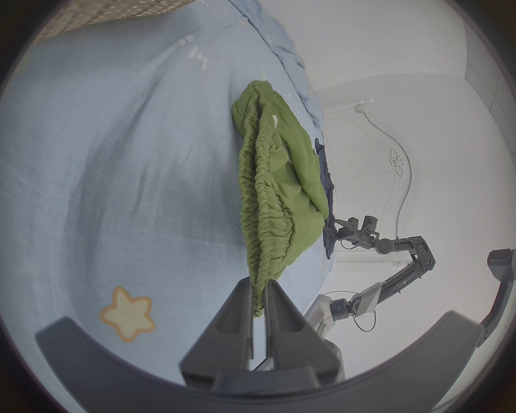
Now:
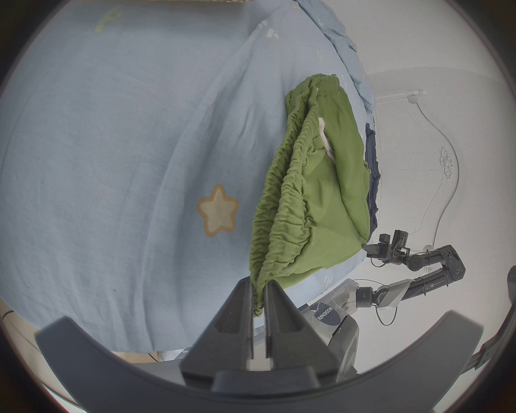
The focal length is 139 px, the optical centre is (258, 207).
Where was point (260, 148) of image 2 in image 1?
[167, 217]
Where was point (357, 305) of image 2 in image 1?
[334, 319]
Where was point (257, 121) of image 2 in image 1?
[160, 180]
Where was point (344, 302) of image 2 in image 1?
[320, 321]
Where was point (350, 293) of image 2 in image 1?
[324, 310]
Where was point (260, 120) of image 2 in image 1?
[165, 176]
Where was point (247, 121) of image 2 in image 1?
[144, 184]
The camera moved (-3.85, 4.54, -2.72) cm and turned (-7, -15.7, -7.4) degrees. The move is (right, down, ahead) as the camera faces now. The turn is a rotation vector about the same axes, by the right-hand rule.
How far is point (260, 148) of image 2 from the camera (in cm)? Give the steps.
Match in image 1: (167, 217)
Lens distortion: too large to triangulate
Depth ~ 12.7 cm
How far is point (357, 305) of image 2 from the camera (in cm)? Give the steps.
Match in image 1: (334, 319)
Lens distortion: too large to triangulate
Depth ~ 39.3 cm
